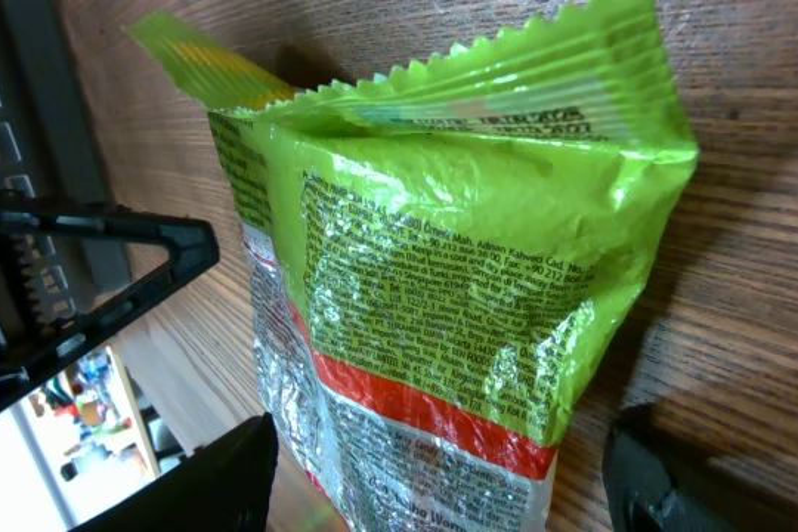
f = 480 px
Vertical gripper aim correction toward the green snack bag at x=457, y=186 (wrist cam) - Up.
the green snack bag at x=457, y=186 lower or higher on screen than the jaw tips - Higher.
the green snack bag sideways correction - Right 0.3 centimeters.
